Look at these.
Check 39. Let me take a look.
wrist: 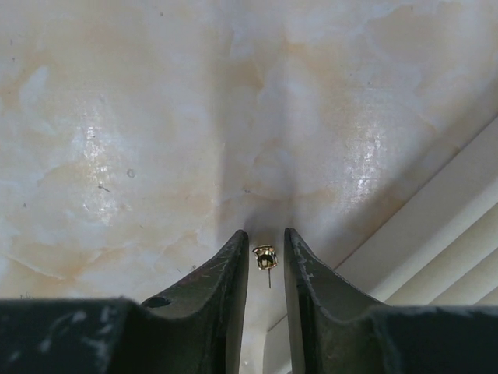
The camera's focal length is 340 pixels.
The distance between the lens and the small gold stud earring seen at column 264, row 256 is 15.1 cm.
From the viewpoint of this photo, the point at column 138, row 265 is 16.2 cm away.
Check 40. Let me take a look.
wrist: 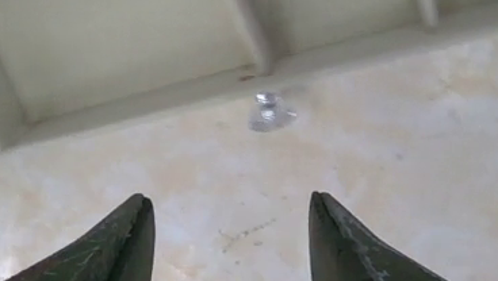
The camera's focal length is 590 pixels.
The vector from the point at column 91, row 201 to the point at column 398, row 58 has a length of 15.7 cm.
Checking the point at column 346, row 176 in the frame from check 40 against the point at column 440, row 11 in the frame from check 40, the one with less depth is the point at column 440, row 11 in the frame from check 40.
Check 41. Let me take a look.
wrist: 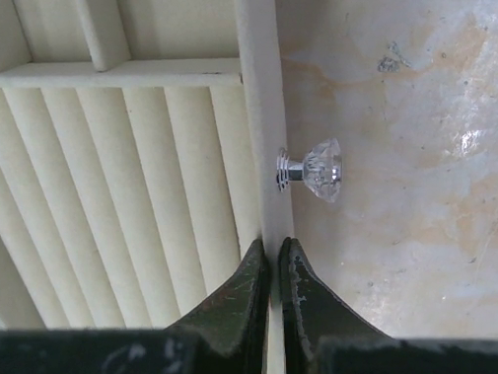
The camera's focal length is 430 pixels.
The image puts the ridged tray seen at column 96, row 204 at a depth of 18.2 cm.
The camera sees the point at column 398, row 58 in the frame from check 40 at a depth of 22.9 cm.
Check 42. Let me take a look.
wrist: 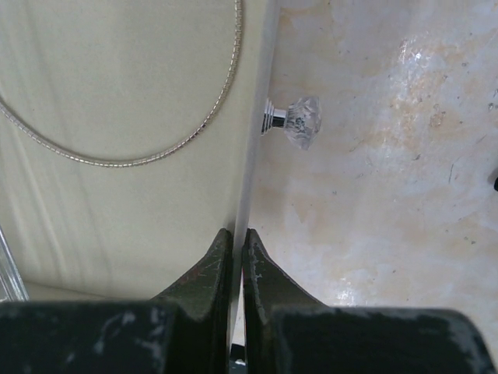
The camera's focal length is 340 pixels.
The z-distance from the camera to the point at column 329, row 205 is 21.4 cm.
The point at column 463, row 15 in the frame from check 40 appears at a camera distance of 21.8 cm.
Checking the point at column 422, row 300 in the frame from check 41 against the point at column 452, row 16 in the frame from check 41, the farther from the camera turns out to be the point at column 422, row 300 in the frame from check 41.
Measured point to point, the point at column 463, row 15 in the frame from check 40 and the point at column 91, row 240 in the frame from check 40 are 16.9 cm apart.
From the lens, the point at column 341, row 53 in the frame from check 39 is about 12.3 cm away.
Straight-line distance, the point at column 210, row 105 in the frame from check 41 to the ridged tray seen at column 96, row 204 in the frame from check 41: 6.9 cm.
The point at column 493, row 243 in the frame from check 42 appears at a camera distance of 20.5 cm.
